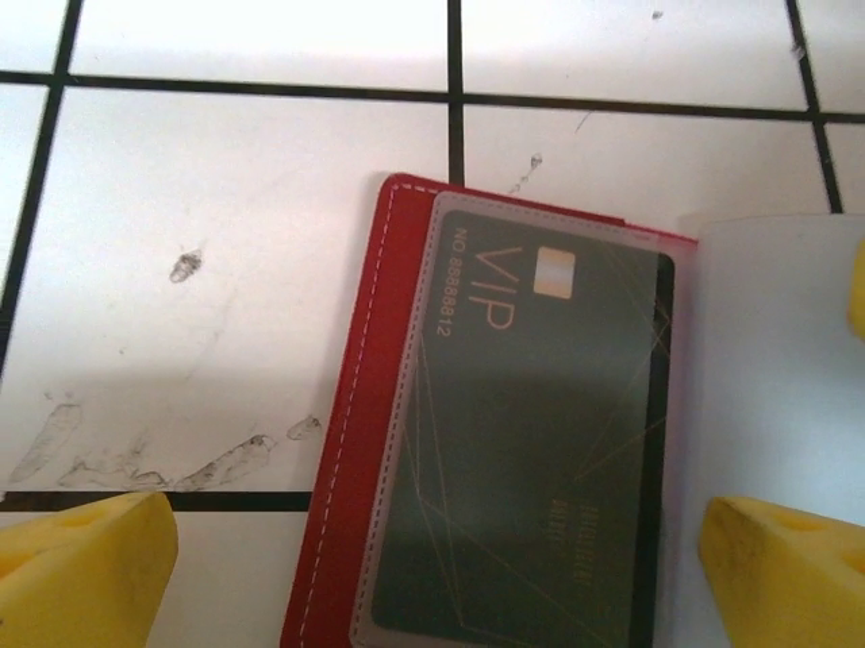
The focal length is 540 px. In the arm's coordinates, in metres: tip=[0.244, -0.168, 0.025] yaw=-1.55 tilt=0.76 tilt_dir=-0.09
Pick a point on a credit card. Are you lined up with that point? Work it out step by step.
Credit card: pixel (541, 447)
Where the gripper would land, going straight down: (432, 518)
Error right in the picture ≈ 0.021 m
Error up in the picture ≈ 0.014 m
Picture right, in the arm's axes = (cos(yaw), sin(yaw)) = (cos(-1.55), sin(-1.55)) = (0.021, -1.000)
Picture up, in the arm's axes = (-sin(yaw), cos(yaw)) = (1.000, 0.021)
Move = error right × picture right + error up × picture up = 0.021 × (0.021, -1.000) + 0.014 × (1.000, 0.021) = (0.014, -0.021) m
Goal = tip + move = (0.244, -0.168) + (0.014, -0.021) = (0.258, -0.189) m
Length of the move = √(0.014² + (-0.021)²) = 0.025 m
Lined up (within 0.02 m)? 0.025 ≥ 0.02, so no
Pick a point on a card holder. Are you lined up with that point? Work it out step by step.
Card holder: pixel (354, 447)
Where the gripper would land, going straight down: (432, 518)
Error right in the picture ≈ -0.016 m
Error up in the picture ≈ 0.013 m
Picture right, in the arm's axes = (cos(yaw), sin(yaw)) = (cos(-1.55), sin(-1.55)) = (0.021, -1.000)
Picture up, in the arm's axes = (-sin(yaw), cos(yaw)) = (1.000, 0.021)
Move = error right × picture right + error up × picture up = -0.016 × (0.021, -1.000) + 0.013 × (1.000, 0.021) = (0.013, 0.016) m
Goal = tip + move = (0.244, -0.168) + (0.013, 0.016) = (0.257, -0.152) m
Length of the move = √(0.013² + 0.016²) = 0.021 m
Lined up (within 0.02 m)? 0.021 ≥ 0.02, so no
